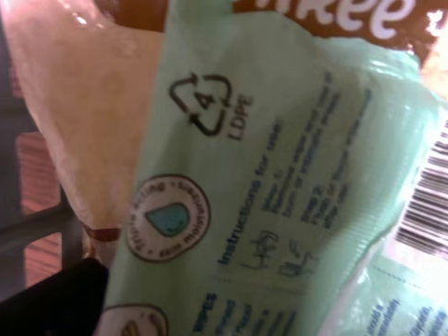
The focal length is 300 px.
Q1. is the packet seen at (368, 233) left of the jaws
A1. No

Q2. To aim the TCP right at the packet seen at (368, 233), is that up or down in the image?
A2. Up

